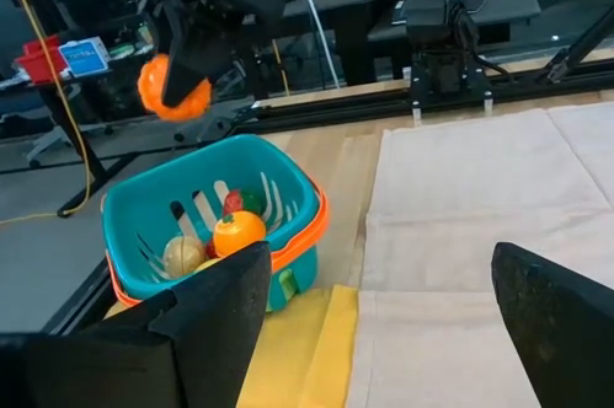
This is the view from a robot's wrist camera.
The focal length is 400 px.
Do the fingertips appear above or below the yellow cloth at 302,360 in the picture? In the picture, the fingertips are above the yellow cloth at 302,360.
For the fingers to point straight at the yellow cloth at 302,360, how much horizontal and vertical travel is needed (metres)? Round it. 0.05 m left and 0.17 m down to line up with the yellow cloth at 302,360.
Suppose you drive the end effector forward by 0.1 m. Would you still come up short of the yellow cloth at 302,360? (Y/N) Y.
